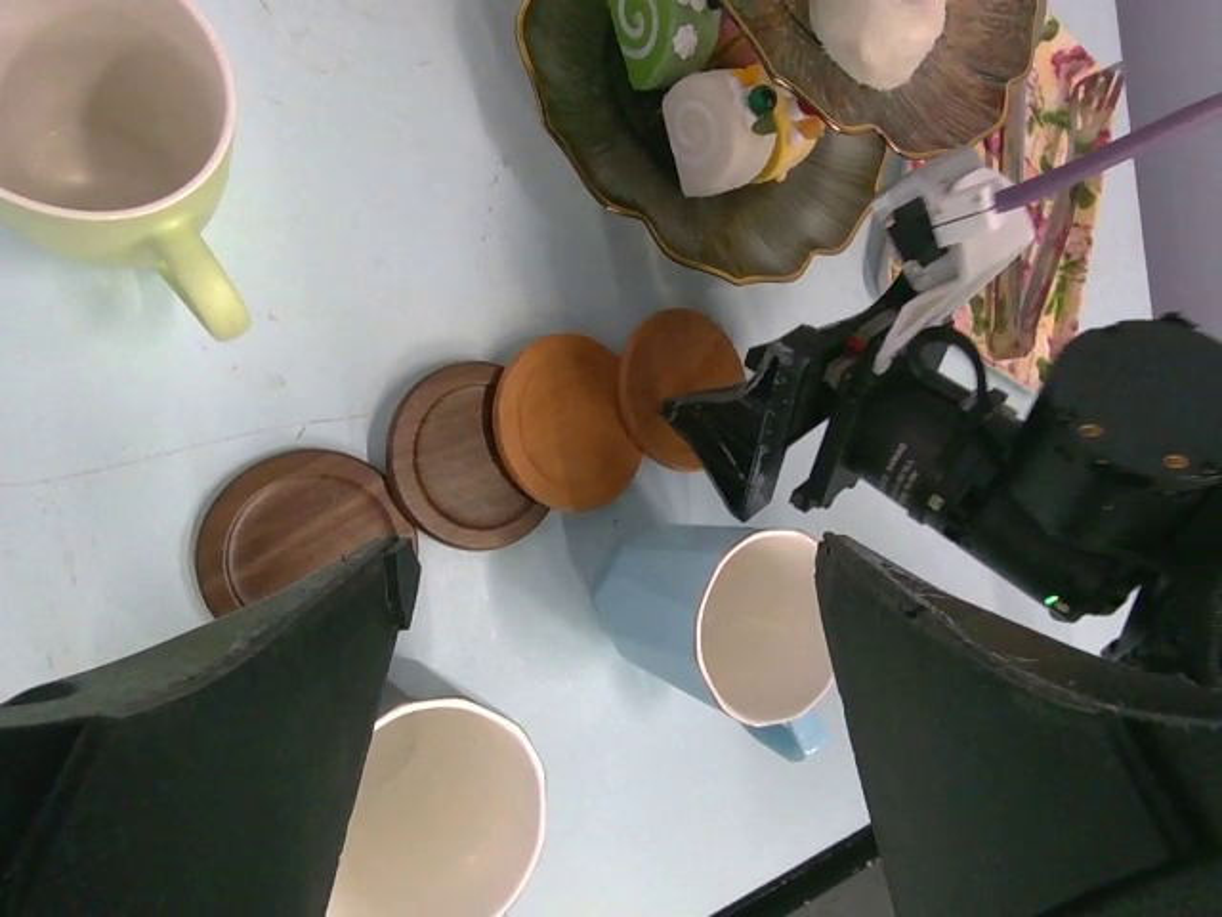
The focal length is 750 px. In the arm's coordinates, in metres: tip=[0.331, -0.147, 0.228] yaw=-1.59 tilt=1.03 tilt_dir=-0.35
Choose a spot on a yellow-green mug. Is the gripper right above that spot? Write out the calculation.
Yellow-green mug: pixel (105, 136)
Spot straight below the gripper: (383, 532)
Gap right in the image ≈ -0.111 m
Gap up in the image ≈ 0.155 m
Image right, in the arm's axes = (cos(yaw), sin(yaw)) = (cos(-1.59), sin(-1.59)) = (-0.019, -1.000)
Image up, in the arm's axes = (-sin(yaw), cos(yaw)) = (1.000, -0.019)
Move = gap right × image right + gap up × image up = -0.111 × (-0.019, -1.000) + 0.155 × (1.000, -0.019) = (0.157, 0.108) m
Goal = tip + move = (0.331, -0.147) + (0.157, 0.108) = (0.488, -0.039) m
Distance to move = √(0.157² + 0.108²) = 0.191 m
Lined up (within 0.02 m)? 0.191 ≥ 0.02, so no
